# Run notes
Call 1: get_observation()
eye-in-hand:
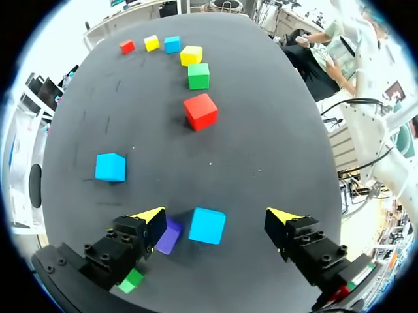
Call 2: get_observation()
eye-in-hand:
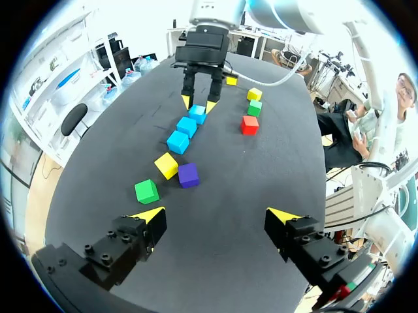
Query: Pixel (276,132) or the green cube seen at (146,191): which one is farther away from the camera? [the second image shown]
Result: pixel (276,132)
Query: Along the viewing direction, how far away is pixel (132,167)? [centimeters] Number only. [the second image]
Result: 24.4
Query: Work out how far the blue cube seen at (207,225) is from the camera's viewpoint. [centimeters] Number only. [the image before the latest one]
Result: 11.7
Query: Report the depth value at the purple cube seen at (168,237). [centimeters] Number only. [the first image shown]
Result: 11.2
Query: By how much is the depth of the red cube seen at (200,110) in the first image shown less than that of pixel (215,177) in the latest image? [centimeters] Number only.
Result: 9.9
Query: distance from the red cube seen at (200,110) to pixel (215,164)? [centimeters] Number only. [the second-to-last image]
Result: 6.4
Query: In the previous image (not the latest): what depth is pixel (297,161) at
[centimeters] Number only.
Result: 17.1
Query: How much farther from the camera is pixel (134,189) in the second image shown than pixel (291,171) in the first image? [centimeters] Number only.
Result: 5.6
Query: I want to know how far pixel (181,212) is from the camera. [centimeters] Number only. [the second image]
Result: 21.1
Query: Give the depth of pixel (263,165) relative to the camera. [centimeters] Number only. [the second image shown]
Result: 26.3
